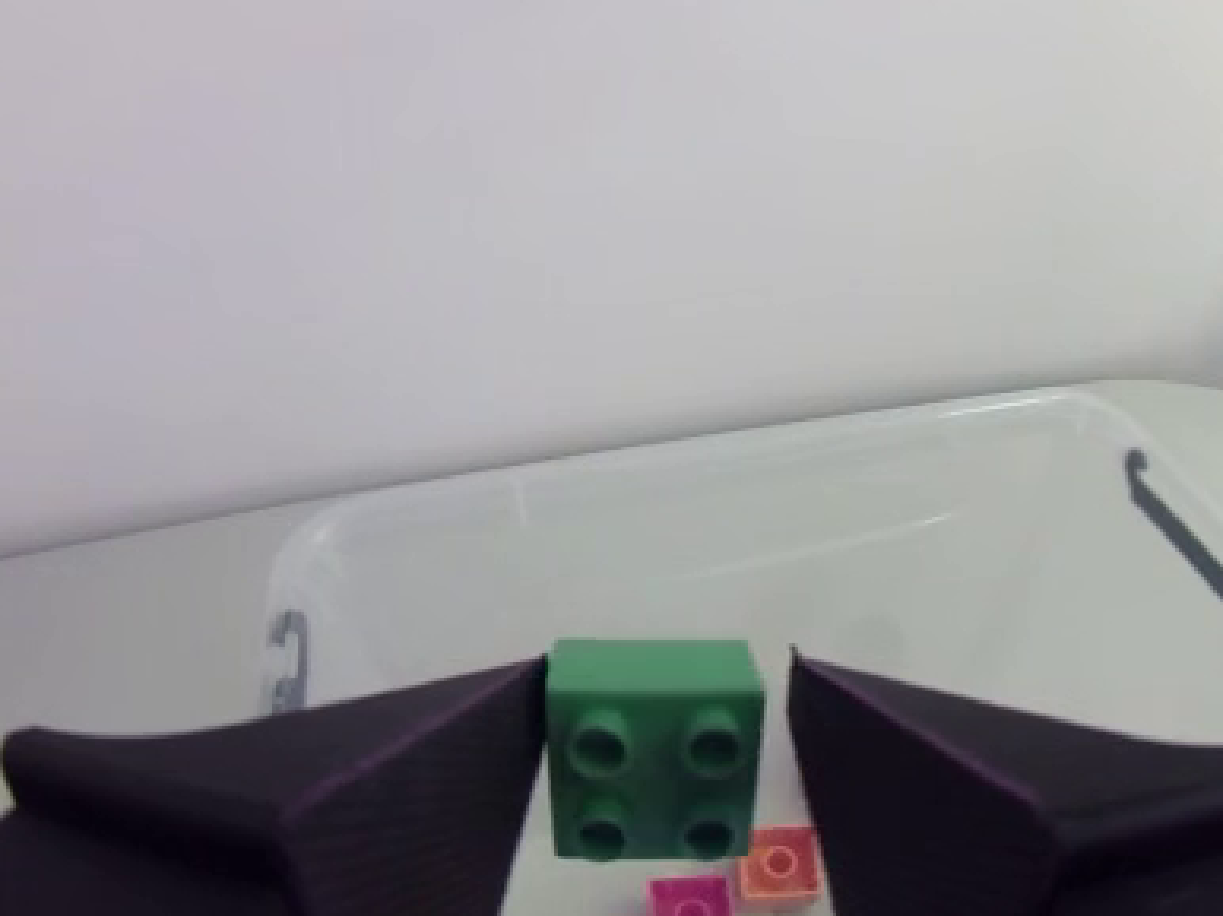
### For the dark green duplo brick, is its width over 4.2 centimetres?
no

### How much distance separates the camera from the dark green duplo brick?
9.5 centimetres

